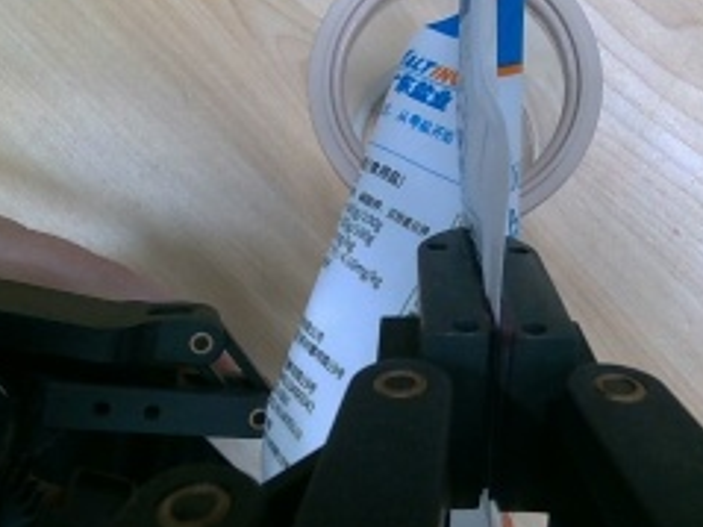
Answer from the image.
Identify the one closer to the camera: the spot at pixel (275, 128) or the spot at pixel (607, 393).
the spot at pixel (607, 393)
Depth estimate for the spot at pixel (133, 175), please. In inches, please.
11 inches
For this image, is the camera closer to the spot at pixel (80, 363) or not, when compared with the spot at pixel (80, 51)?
yes
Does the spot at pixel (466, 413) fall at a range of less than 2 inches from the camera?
no
